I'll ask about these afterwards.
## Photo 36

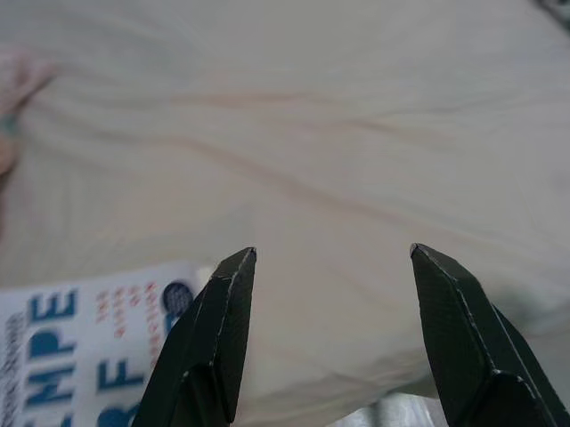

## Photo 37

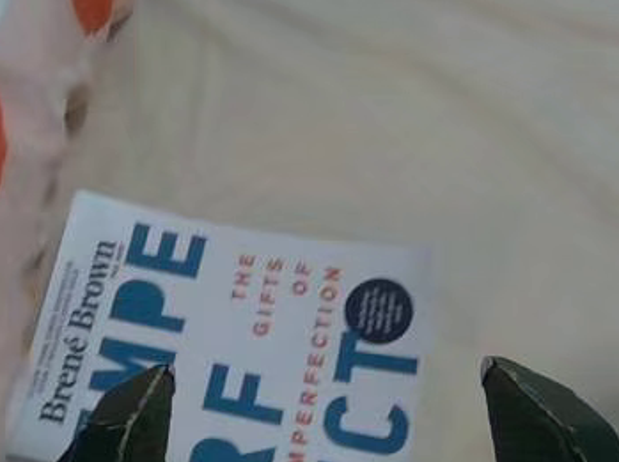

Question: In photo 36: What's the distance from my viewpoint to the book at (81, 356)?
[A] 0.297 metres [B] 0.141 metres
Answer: A

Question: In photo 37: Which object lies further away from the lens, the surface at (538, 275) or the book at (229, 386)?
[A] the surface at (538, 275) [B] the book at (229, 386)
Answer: A

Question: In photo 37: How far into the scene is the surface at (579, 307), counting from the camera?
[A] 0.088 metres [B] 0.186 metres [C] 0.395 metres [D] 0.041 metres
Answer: C

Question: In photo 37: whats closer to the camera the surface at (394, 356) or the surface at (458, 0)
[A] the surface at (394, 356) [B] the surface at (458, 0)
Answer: A

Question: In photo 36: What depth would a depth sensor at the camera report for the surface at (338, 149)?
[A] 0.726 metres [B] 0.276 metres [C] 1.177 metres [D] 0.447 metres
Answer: D

